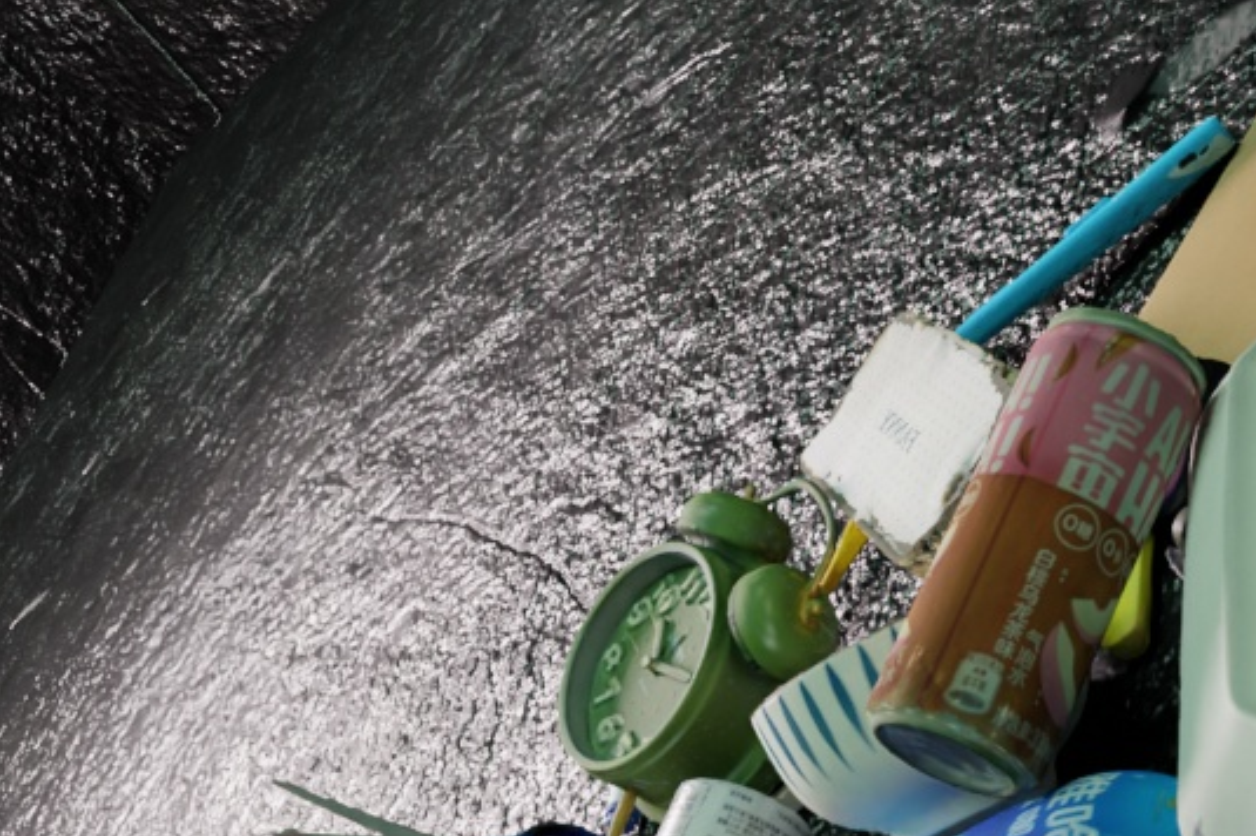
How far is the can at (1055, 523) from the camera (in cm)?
66.4
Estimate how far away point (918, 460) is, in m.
0.824
